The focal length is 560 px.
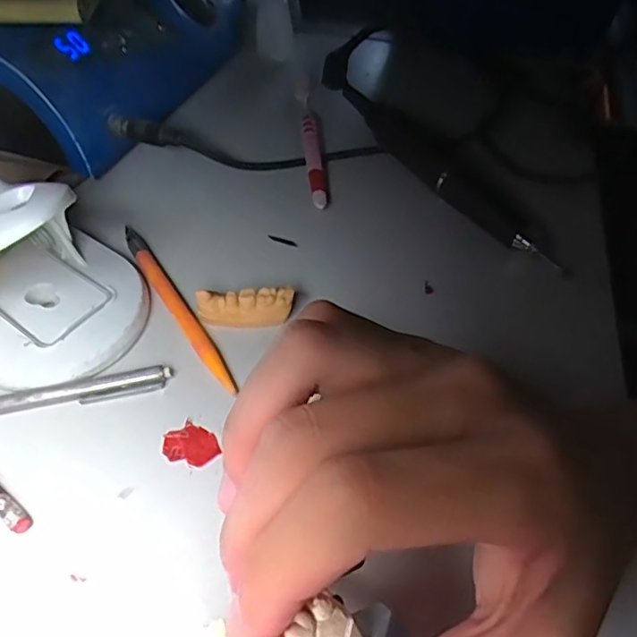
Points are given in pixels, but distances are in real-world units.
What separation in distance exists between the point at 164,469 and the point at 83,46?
290 mm

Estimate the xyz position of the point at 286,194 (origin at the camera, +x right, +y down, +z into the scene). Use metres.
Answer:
(-0.021, -0.082, 0.374)

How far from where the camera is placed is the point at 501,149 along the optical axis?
1.340 feet

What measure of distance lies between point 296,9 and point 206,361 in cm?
41.2

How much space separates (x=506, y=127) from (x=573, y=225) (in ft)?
0.40

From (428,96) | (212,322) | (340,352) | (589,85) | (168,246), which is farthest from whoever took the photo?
(589,85)

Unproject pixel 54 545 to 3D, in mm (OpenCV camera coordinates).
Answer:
(-105, 90, 224)

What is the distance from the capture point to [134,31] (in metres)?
0.40

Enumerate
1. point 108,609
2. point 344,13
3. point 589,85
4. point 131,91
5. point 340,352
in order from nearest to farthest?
point 340,352 → point 108,609 → point 131,91 → point 344,13 → point 589,85

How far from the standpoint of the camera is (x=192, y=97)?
0.44 meters

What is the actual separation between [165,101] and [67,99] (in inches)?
3.29

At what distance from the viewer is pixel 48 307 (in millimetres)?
289

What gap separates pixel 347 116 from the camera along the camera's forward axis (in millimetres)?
421

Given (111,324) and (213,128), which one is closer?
(111,324)

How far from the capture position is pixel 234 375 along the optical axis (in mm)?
282

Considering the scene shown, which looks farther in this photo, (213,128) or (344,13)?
(344,13)

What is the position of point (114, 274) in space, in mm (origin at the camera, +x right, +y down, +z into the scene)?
(-111, -24, 307)

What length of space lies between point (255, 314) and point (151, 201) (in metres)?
0.12

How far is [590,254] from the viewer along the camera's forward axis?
33.2 centimetres

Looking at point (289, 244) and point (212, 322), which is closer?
point (212, 322)

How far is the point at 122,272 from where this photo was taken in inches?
12.17

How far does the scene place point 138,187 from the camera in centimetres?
37.2

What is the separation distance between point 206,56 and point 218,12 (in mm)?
58
